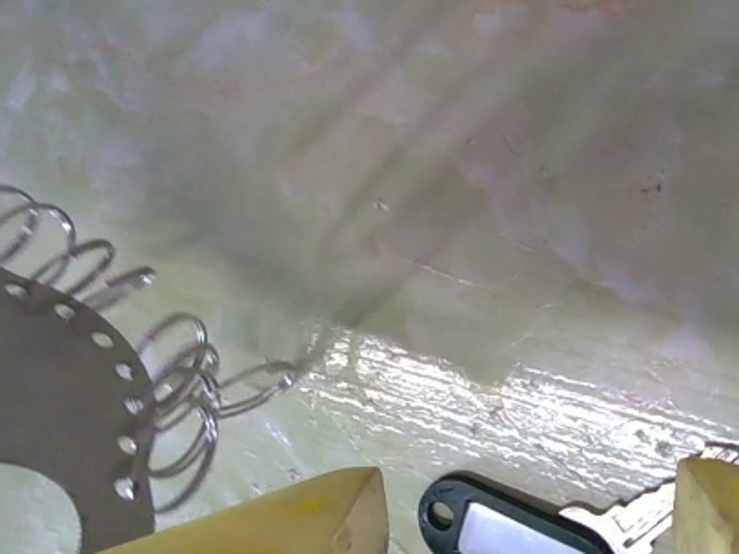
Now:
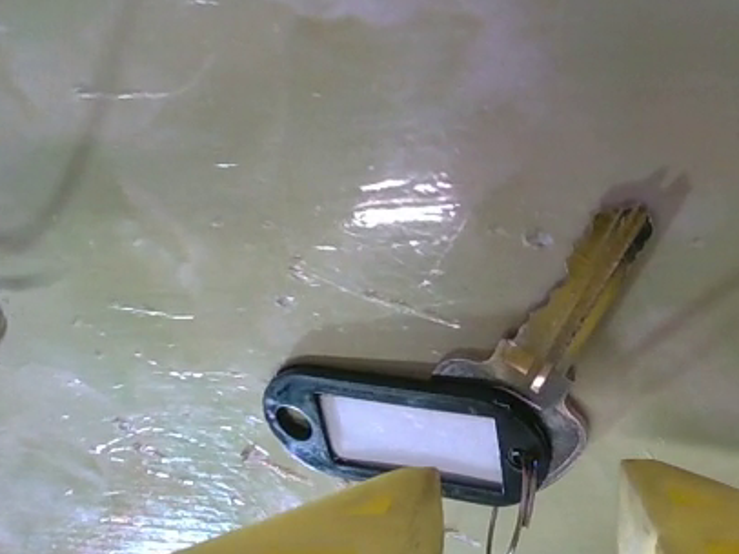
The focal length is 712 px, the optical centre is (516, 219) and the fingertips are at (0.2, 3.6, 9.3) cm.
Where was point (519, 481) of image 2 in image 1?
out of view
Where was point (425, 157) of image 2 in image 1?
[617, 377]
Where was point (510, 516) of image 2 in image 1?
out of view
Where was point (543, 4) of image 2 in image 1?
[720, 324]
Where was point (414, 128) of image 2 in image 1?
[618, 359]
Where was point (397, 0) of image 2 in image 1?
[641, 291]
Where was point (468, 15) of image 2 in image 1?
[678, 314]
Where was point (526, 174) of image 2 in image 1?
[675, 409]
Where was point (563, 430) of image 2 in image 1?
out of view
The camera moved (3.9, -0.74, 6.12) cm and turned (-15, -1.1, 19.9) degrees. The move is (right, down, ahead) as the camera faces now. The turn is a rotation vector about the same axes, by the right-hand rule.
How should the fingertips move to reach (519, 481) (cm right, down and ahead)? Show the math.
Same point in image 1: out of view, so can't triangulate
Estimated depth: about 10.8 cm
Right of the camera = (x - centre x) * depth / focal length = (519 - 516) * 10.8 / 712 = 0.0 cm
Down from the camera = (y - centre y) * depth / focal length = (481 - 219) * 10.8 / 712 = 4.0 cm
Offset = (right, down, depth) - fingertips = (0.0, 4.0, 10.8) - (0.2, 3.6, 9.3) = (-0.2, 0.4, 1.5) cm
Is that point where the fingertips would close? maybe
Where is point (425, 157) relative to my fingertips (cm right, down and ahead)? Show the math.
Same point in image 1: (617, 377)
Lens distortion: small
Corrected for the turn = (617, 377) rotated by (15, 1.1, -19.9) degrees = (644, 147)
Disparity in x = 644 - 425 = 219 px
Pixels from centre = 644 - 516 = 128 px
Depth = (focal length * move right - pixels from centre * move ahead) / disparity = (712 * 3.9 - 128 * 6.12) / 219 = (2776.8 - 783.36) / 219 = 1993.44 / 219 = 9.1 cm
Right of the camera = (x - centre x) * depth / focal length = (425 - 516) * 9.1 / 712 = -1.2 cm
Down from the camera = (y - centre y) * depth / focal length = (157 - 219) * 9.1 / 712 = -0.8 cm
Offset = (right, down, depth) - fingertips = (-1.2, -0.8, 9.1) - (0.2, 3.6, 9.3) = (-1.4, -4.4, -0.2) cm
Is that point where the fingertips would close? no
